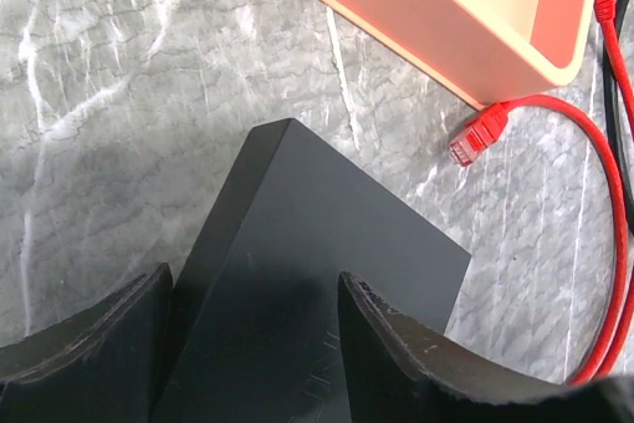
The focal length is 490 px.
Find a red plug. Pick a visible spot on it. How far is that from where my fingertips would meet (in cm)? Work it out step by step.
Where the fingertips would meet: pixel (253, 282), depth ~ 14.9 cm
Red plug: pixel (486, 127), depth ~ 20.5 cm
Forward = object depth - fingertip depth = 20.5 - 14.9 = 5.6 cm
Right of the fingertips ~ 9.7 cm
Down from the fingertips ~ -5.9 cm
Distance = sqrt(forward**2 + right**2 + down**2) = sqrt(5.6**2 + 9.7**2 + (-5.9)**2) = 12.7 cm
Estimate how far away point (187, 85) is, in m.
0.156
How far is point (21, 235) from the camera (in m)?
0.133
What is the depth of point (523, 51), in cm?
18.5
